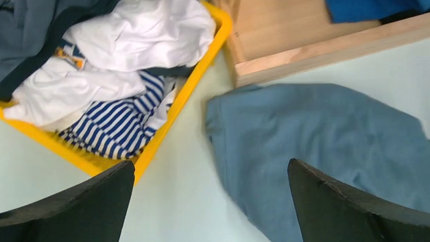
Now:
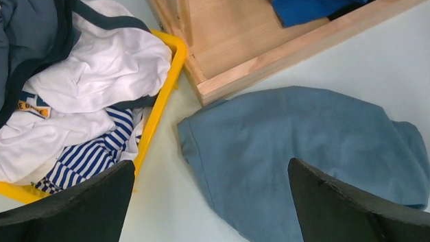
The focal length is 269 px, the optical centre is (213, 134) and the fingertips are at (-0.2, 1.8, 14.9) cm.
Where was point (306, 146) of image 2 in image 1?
[333, 144]
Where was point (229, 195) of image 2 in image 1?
[245, 180]
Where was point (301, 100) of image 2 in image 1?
[335, 99]
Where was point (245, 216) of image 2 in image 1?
[258, 204]
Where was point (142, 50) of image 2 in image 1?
[188, 18]
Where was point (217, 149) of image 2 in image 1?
[242, 133]
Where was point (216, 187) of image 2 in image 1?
[234, 170]
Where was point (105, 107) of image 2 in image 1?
[139, 69]
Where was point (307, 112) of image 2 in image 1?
[339, 112]
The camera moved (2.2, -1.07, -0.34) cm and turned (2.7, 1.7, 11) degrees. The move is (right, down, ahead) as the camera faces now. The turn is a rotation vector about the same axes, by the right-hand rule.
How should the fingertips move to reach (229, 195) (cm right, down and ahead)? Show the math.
Same point in image 1: (245, 180)
Lens distortion: small
Corrected for the turn = (245, 180) rotated by (-2.7, -1.7, -11) degrees = (247, 187)
Parallax in x = 247 − 229 = 18 px
Pixels from centre = 247 − 213 = 34 px
Depth = (focal length × move right − pixels from centre × move ahead) / parallax = (269 × 2.2 − 34 × (-0.34)) / 18 = (591.8 − (-11.56)) / 18 = 603.36 / 18 = 33.5 cm
Right of the camera = (x − centre x) × depth / focal length = (229 − 213) × 33.5 / 269 = 2.0 cm
Down from the camera = (y − centre y) × depth / focal length = (195 − 134) × 33.5 / 269 = 7.6 cm
From the fingertips = (right, down, depth) − fingertips = (2.0, 7.6, 33.5) − (-0.2, 1.8, 14.9) = (2.2, 5.8, 18.6) cm
Between the fingers? no
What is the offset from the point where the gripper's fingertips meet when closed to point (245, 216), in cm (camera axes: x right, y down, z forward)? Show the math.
Same point in image 1: (258, 204)
Lens distortion: small
Corrected for the turn = (258, 204) rotated by (-2.7, -1.7, -11) degrees = (264, 208)
Parallax in x = 264 − 245 = 19 px
Pixels from centre = 264 − 213 = 51 px
Depth = (focal length × move right − pixels from centre × move ahead) / parallax = (269 × 2.2 − 51 × (-0.34)) / 19 = (591.8 − (-17.34)) / 19 = 609.14 / 19 = 32.1 cm
Right of the camera = (x − centre x) × depth / focal length = (245 − 213) × 32.1 / 269 = 3.8 cm
Down from the camera = (y − centre y) × depth / focal length = (216 − 134) × 32.1 / 269 = 9.8 cm
From the fingertips = (right, down, depth) − fingertips = (3.8, 9.8, 32.1) − (-0.2, 1.8, 14.9) = (4.0, 8.0, 17.2) cm
Between the fingers? no
